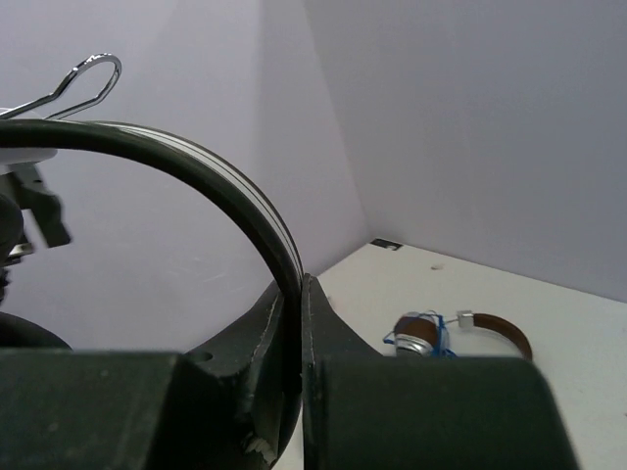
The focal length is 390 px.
Query: Point (434, 32) is how far from the camera?
(A) 144 cm (B) 68 cm
Result: (B)
Query: Point (258, 349): less than 10 cm from camera?
(A) Yes (B) No
Result: (A)
Query: How far apart are point (434, 32) and point (437, 150) in real space, point to point?
(A) 45 cm (B) 23 cm (C) 32 cm (D) 16 cm
Result: (B)
Query: Is point (450, 40) more distant from the camera than 40 cm?
(A) Yes (B) No
Result: (A)
Query: What distance separates point (258, 349) from point (450, 40)?
(A) 154 cm (B) 222 cm (C) 107 cm (D) 74 cm
Result: (D)
Query: How far off is point (113, 248) from whoever took this picture?
(A) 42 cm (B) 22 cm (C) 79 cm (D) 150 cm
Result: (C)
Query: How far is point (453, 87) from me, looking through this camera?
(A) 71 cm (B) 15 cm (C) 32 cm (D) 7 cm
Result: (A)
Query: Point (583, 104): less than 80 cm from camera?
(A) No (B) Yes
Result: (B)
